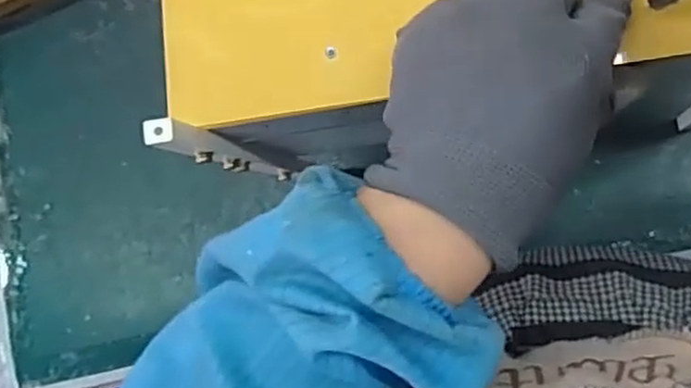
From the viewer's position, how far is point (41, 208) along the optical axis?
61.8 cm

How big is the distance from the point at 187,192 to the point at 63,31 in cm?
16.5

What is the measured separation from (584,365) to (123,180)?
407 millimetres

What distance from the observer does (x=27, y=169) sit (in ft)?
2.056

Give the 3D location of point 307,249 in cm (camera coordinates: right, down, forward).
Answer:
(-1.1, 1.8, 24.7)

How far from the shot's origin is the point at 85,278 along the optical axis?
23.83 inches

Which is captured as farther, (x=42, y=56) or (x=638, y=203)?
(x=42, y=56)

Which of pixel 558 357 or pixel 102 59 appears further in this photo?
pixel 102 59

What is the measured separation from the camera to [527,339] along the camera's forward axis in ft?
1.196

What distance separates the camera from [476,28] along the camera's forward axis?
0.852 feet

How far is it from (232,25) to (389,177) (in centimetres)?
12.3

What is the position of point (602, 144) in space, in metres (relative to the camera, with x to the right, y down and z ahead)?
(0.187, -0.036, 0.496)

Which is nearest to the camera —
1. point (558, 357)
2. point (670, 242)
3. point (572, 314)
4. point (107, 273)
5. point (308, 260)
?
point (308, 260)

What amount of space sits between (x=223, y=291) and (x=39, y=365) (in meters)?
0.391

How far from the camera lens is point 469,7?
0.270m

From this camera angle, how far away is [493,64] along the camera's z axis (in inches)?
9.86

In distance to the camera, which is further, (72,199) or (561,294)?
(72,199)

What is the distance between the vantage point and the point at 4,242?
622mm

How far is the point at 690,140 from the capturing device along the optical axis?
487mm

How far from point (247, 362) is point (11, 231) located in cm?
41.1

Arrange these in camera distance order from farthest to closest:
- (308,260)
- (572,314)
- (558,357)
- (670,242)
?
(670,242) → (572,314) → (558,357) → (308,260)

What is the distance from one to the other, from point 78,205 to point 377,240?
41.7cm

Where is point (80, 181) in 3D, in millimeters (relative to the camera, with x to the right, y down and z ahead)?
(-202, -11, 609)
